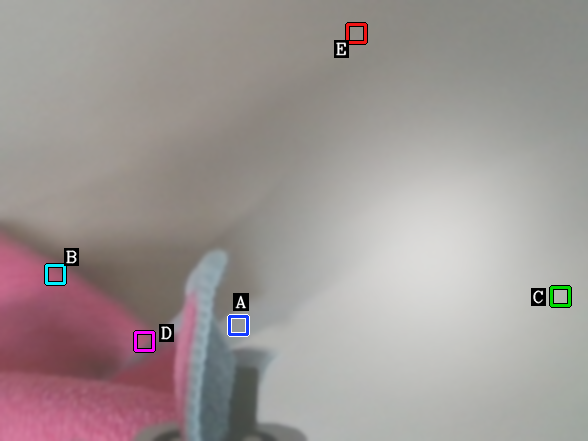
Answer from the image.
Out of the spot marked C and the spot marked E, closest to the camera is the spot marked E.
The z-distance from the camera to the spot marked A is 26.1 cm.
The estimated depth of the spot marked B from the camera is 21.7 cm.
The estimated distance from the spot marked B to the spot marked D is 4.6 cm.
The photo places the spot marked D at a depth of 23.3 cm.
